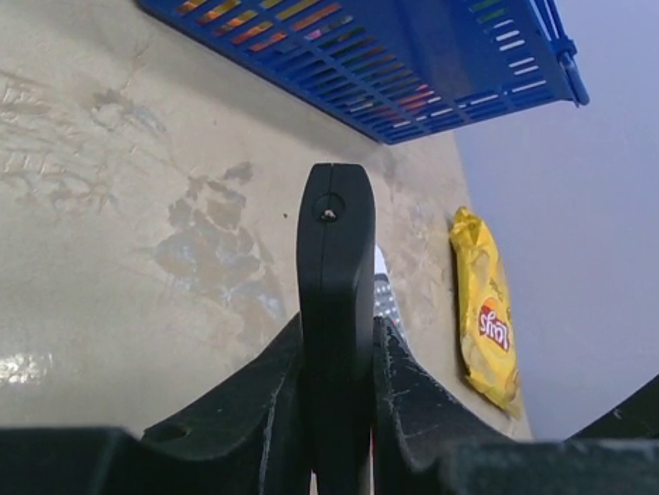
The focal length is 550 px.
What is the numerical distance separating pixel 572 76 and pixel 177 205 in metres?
0.34

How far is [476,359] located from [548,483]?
609 mm

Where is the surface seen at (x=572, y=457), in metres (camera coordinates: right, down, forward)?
(0.014, 0.012, 0.031)

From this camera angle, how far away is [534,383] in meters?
0.80

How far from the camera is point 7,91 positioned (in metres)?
0.24

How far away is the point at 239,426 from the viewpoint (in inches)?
3.14

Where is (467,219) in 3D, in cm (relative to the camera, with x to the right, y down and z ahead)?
(17.8, -3.6, 68.9)

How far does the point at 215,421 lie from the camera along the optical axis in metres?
0.08

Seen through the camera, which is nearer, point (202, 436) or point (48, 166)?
point (202, 436)

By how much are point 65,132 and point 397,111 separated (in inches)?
12.22

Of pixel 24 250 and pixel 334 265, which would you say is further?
pixel 24 250

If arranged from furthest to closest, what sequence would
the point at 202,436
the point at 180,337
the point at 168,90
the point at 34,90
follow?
the point at 168,90
the point at 180,337
the point at 34,90
the point at 202,436

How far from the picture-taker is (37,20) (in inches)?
10.50

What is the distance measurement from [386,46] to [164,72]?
0.15 metres

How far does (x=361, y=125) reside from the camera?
521 millimetres

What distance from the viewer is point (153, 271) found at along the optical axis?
11.08 inches

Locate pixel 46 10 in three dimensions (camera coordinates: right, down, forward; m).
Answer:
(-0.137, -0.115, 0.273)

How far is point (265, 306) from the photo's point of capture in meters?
0.35

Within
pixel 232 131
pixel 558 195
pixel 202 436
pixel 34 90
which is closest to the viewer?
pixel 202 436

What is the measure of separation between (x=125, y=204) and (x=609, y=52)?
0.78 m

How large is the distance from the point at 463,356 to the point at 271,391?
0.53 metres

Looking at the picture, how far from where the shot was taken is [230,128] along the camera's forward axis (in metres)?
0.37

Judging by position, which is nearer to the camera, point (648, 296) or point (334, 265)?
point (334, 265)
